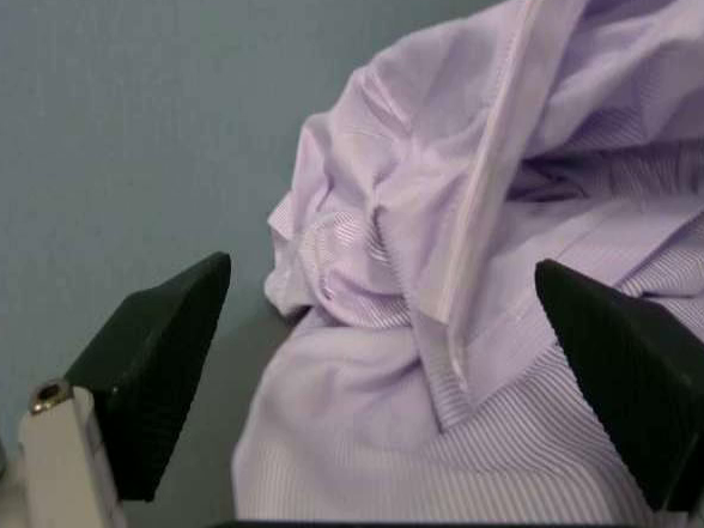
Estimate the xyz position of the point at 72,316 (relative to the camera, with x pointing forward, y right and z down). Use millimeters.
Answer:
(305, -223, 31)

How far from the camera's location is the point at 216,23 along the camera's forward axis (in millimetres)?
306

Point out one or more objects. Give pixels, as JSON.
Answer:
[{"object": "folded shirt", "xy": [449, 343]}]

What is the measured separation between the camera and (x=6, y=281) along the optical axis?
275 millimetres

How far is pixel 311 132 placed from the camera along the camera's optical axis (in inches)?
14.16

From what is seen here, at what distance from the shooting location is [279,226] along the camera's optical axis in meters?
0.375

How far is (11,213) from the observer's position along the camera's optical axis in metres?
0.267

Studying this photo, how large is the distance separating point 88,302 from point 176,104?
0.139m

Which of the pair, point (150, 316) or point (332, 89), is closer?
point (150, 316)

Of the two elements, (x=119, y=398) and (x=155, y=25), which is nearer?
(x=119, y=398)

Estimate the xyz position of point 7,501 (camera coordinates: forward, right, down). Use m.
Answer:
(0.068, -0.062, 0.032)

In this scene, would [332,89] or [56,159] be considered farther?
[332,89]

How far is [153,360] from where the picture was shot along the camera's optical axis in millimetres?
81

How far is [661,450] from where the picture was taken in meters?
0.079

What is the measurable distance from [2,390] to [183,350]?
30.5 centimetres

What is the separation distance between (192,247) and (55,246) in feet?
0.322

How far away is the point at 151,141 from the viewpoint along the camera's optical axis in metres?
0.304
